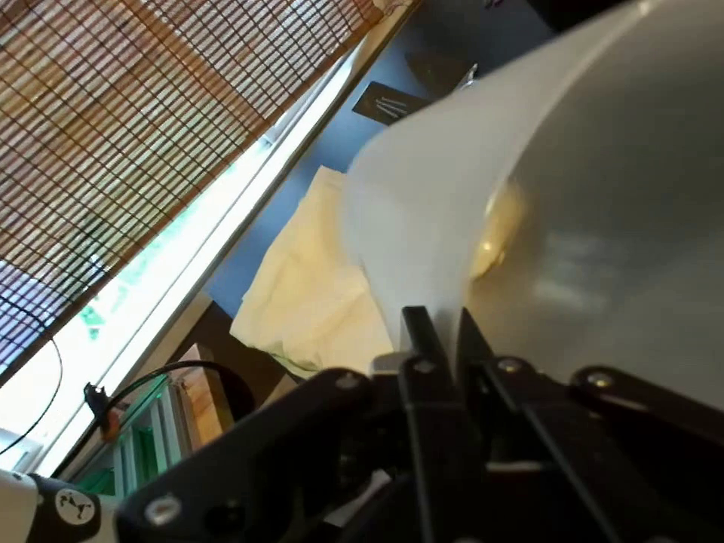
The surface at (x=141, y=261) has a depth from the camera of 1.407 m.
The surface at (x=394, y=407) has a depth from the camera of 0.121 m.
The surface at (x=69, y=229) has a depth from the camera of 1.246 m.
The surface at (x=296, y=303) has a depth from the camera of 0.604 m.
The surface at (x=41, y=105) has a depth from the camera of 1.130 m.
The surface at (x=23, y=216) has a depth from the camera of 1.188 m.
